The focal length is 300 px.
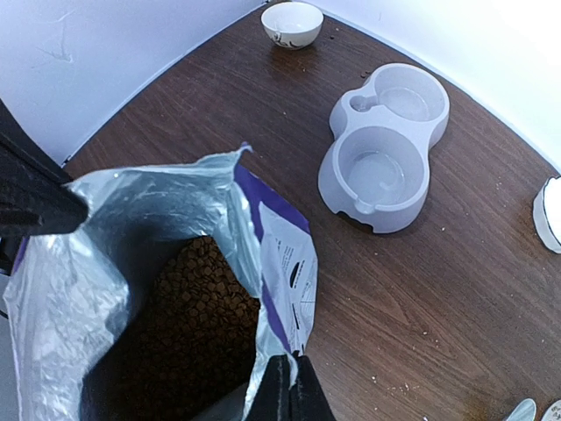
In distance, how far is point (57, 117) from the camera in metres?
0.454

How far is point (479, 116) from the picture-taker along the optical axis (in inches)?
18.32

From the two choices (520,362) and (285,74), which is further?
(285,74)

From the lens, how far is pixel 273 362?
84 millimetres

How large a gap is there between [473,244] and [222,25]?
71.8 centimetres

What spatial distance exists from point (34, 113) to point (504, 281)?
2.816ft

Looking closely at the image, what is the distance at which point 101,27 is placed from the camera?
0.410m

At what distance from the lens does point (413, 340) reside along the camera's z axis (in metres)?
0.341

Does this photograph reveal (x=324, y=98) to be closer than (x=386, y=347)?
No

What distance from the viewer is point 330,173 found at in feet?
1.269

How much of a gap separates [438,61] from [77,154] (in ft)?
2.445

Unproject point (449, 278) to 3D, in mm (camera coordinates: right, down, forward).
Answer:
(231, 99, 367)

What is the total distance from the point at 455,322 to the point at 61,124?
0.774 metres

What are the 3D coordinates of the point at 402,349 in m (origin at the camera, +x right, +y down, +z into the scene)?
(0.154, 0.184, 0.338)

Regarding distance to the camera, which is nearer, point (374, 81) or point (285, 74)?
point (374, 81)

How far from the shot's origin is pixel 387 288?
14.53 inches

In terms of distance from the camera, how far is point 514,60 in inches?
14.75

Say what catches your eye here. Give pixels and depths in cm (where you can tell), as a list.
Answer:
- grey double bowl [386, 149]: 42.4 cm
- pet food [195, 327]
